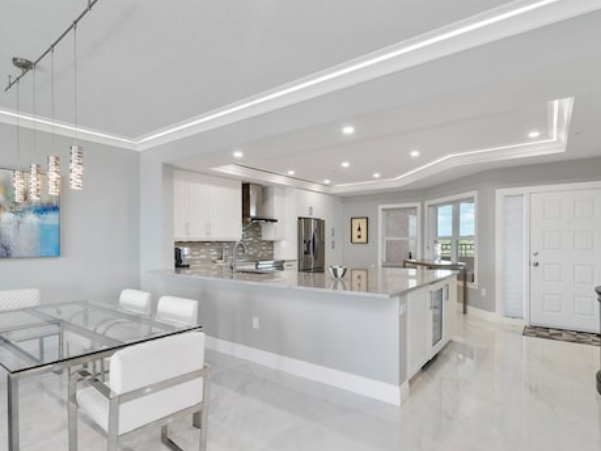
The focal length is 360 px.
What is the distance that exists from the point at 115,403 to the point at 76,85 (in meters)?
2.67

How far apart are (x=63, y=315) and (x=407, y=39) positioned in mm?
3047

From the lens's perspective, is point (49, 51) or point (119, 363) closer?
point (119, 363)

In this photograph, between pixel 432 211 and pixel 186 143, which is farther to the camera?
pixel 432 211

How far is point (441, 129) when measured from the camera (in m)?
3.83

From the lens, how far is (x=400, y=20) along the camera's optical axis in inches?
83.9

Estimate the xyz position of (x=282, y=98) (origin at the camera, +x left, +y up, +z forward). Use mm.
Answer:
(152, 1058, 3121)

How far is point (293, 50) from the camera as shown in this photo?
2455 mm

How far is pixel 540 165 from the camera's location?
4.93 meters

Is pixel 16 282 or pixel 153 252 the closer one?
pixel 16 282

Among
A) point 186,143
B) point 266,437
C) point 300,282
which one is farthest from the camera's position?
point 186,143

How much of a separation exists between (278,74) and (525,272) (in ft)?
14.3

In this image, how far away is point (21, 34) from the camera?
7.62 ft

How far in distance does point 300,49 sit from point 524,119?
7.98 ft

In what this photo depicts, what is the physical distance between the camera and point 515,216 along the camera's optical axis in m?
5.20

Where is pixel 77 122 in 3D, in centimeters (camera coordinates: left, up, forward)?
(236, 108, 392)

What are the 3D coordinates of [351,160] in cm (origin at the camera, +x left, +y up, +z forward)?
(-75, 92, 530)

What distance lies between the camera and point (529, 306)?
4.95 meters

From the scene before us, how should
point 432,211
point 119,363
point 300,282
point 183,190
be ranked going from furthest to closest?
point 432,211
point 183,190
point 300,282
point 119,363

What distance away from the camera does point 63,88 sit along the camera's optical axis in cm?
311

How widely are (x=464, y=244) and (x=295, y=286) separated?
4241 mm

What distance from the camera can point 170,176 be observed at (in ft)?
15.0

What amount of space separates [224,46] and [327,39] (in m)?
0.68
